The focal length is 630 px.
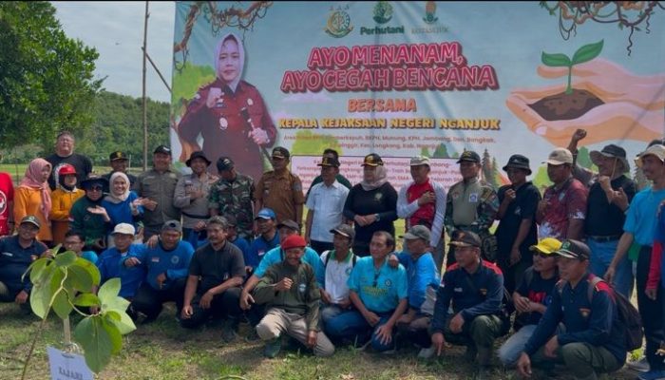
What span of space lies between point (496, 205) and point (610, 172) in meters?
0.93

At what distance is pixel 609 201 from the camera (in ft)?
15.9

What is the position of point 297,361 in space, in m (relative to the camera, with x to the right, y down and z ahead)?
(-0.27, 1.36, 5.03)

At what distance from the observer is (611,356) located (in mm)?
4266

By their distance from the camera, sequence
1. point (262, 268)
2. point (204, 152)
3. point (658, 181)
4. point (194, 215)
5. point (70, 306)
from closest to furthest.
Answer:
point (70, 306)
point (658, 181)
point (262, 268)
point (194, 215)
point (204, 152)

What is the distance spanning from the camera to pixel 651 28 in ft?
19.6

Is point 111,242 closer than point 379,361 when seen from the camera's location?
No

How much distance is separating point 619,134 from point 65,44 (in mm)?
6418

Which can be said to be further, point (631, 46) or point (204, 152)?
point (204, 152)

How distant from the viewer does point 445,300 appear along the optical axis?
4.93 meters

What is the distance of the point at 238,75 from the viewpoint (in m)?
8.20

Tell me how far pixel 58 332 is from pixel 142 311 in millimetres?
751

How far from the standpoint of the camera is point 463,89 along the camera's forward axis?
6891 mm

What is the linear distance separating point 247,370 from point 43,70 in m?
4.91

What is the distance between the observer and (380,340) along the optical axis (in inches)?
198

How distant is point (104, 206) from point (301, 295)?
2.36 metres

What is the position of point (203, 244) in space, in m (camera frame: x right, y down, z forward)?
(-1.21, 0.51, 5.95)

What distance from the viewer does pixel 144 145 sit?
1325 centimetres

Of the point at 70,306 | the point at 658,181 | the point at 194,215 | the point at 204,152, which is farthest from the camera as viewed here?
the point at 204,152

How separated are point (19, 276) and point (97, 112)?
12.0 ft

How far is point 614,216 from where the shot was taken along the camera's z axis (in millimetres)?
4926

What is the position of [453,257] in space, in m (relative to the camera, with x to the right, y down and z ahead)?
(1.06, 0.60, 5.57)

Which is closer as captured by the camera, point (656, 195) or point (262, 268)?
point (656, 195)
